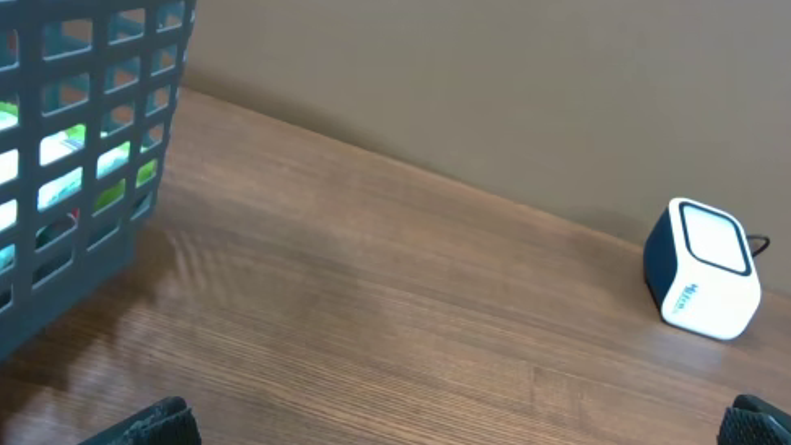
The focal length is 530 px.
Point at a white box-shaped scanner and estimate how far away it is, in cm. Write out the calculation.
Position in the image: (700, 275)
Edges: (645, 250), (760, 288)
Size in the image = sqrt((760 - 645)**2 + (288 - 250)**2) = 121 px
Physical size ~ 11.6 cm
Distance from the camera = focal length * physical size / size in the image = 530 * 11.6 / 121 = 50.8 cm
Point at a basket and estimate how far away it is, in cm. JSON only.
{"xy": [69, 15], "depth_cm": 19.1}
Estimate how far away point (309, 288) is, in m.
0.378
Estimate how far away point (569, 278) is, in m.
0.520
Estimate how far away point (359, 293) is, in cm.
39.3
